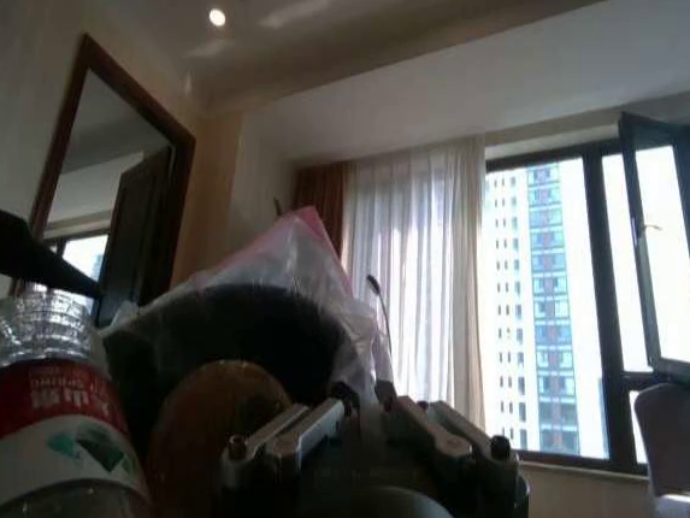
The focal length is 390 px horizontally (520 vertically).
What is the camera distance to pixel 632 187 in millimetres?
2665

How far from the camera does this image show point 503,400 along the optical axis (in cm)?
283.9

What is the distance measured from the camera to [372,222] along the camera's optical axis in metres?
3.47

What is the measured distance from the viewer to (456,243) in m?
3.09

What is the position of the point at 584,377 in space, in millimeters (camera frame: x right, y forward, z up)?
(1638, 2705, -610)

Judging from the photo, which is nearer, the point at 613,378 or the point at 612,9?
the point at 612,9

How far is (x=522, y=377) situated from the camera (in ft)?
9.32

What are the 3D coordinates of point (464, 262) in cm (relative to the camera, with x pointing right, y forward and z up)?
(90.8, 302.9, -1.8)

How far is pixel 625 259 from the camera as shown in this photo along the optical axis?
2805mm

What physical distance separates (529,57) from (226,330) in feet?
8.86

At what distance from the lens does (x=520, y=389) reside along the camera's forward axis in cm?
282.4

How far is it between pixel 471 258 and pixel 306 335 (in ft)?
9.67

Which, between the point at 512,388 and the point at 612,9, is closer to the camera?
the point at 612,9

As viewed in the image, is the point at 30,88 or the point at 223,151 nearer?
the point at 30,88

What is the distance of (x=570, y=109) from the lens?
9.255 feet

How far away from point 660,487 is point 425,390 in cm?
134.2

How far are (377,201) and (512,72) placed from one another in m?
1.33

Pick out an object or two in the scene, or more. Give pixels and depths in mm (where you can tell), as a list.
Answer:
- bin (248, 331): 237 mm
- bottle (31, 427)
